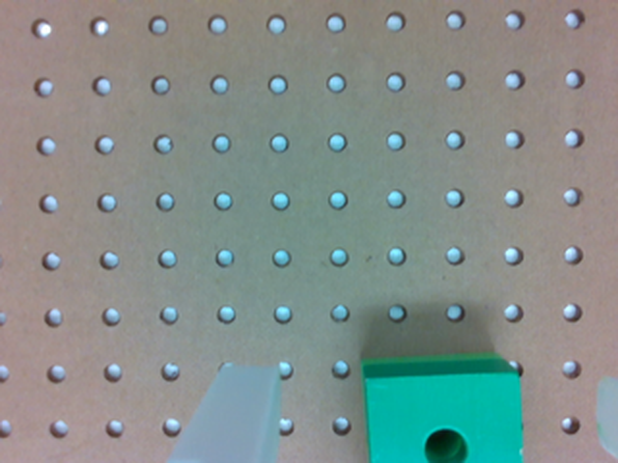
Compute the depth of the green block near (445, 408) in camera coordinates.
232 millimetres
